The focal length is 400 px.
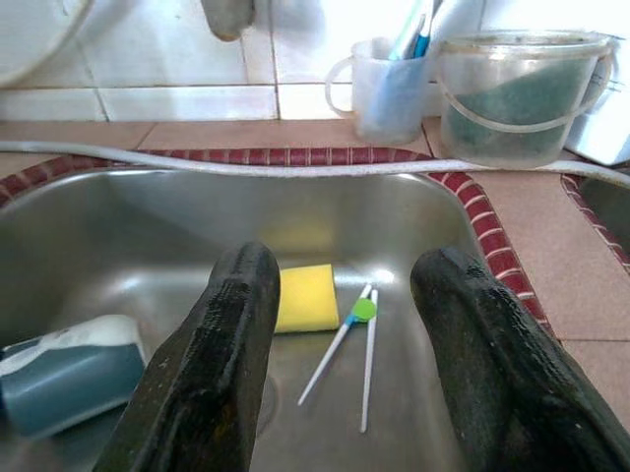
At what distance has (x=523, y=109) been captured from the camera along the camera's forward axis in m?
0.285

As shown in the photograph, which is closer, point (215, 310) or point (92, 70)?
point (215, 310)

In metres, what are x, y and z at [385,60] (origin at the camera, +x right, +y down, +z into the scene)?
(0.055, -0.142, 0.322)

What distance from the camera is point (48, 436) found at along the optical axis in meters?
0.316

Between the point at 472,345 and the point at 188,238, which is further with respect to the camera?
the point at 188,238

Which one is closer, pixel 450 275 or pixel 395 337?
pixel 450 275

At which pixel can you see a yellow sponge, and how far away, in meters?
(306, 298), 0.403 meters

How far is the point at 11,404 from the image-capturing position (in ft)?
0.941

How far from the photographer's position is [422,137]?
36.4 cm

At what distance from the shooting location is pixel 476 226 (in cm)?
29.1

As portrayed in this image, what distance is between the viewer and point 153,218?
40.5 cm

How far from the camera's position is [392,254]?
1.348 ft

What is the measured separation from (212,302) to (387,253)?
354 mm

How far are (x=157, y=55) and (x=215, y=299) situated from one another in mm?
392

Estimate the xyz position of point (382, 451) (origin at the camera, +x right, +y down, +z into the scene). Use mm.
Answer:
(52, 175, 316)

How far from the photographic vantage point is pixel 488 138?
0.994 ft

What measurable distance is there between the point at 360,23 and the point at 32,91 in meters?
0.346

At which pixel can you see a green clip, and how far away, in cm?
[364,310], 40.9 cm

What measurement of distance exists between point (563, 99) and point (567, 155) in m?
0.075
